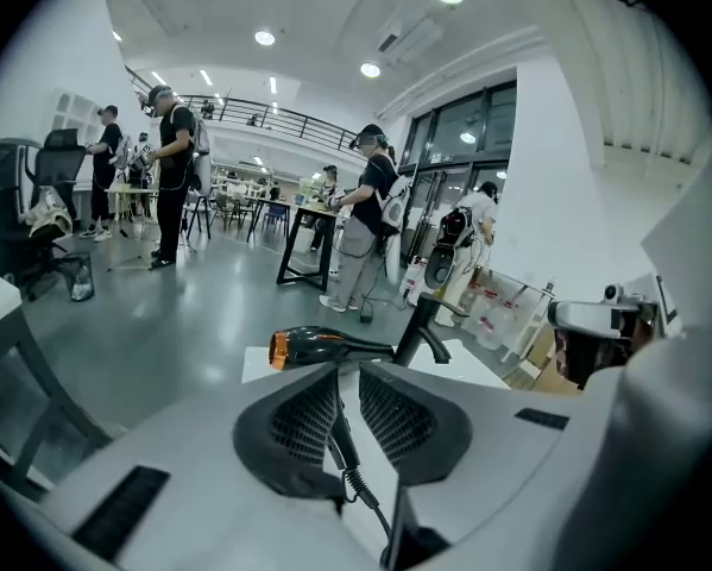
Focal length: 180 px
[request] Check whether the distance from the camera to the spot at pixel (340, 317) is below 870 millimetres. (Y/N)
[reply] N
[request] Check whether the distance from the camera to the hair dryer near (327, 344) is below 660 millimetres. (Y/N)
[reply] Y
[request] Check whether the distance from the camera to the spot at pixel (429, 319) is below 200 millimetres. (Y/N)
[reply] N
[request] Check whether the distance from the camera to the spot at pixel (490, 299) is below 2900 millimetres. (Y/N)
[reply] Y
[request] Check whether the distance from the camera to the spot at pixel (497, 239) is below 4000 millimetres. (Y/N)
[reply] Y
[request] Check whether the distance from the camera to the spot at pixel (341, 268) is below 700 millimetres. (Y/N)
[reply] N
